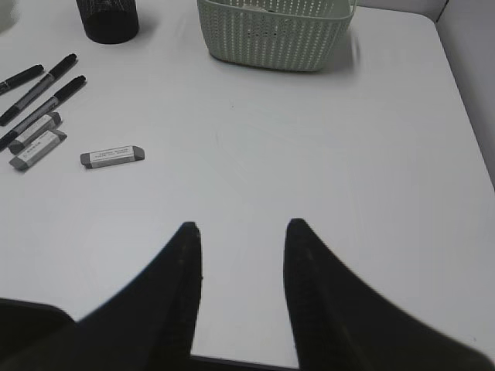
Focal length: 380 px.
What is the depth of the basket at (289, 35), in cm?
47.1
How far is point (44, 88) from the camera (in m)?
0.447
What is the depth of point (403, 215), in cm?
38.1
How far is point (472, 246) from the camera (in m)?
0.366
